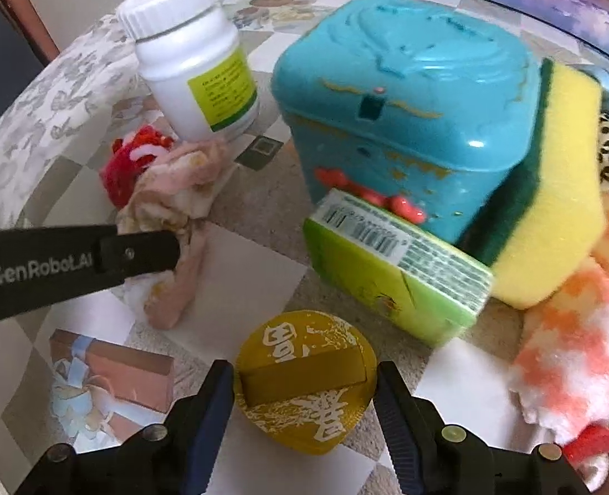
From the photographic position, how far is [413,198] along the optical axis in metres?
0.10

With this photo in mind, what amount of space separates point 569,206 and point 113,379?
199 millimetres

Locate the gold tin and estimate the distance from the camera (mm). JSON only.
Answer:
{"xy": [305, 381], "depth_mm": 107}

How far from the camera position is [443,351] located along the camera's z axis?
0.13 m

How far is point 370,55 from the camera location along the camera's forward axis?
0.09 metres

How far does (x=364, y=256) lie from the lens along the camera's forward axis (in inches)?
4.15

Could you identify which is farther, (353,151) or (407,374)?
(407,374)

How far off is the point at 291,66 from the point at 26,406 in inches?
9.10

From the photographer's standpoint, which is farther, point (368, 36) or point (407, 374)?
point (407, 374)

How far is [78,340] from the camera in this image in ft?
0.51

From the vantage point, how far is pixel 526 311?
4.84 inches

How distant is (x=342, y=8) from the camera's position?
10.6 cm

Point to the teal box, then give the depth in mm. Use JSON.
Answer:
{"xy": [405, 110], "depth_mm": 78}

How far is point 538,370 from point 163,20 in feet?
0.67

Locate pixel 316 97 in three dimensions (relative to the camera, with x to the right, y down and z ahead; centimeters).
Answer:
(0.3, -4.2, 8.8)

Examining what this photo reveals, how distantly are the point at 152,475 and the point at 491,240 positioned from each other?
0.11 metres

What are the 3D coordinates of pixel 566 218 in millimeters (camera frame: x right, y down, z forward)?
(72, -10, 74)

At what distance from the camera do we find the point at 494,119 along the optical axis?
0.243ft

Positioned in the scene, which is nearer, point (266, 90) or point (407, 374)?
point (407, 374)
